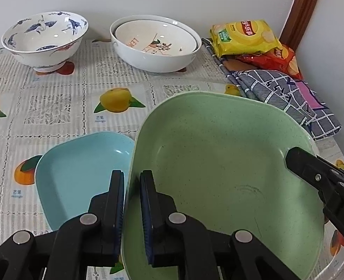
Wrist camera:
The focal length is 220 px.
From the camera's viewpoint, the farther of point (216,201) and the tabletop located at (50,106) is the tabletop located at (50,106).
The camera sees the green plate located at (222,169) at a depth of 6.1 inches.
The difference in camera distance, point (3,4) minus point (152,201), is 8.5 inches.
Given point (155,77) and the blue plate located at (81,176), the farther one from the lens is point (155,77).
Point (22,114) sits 11.6 inches from the camera.
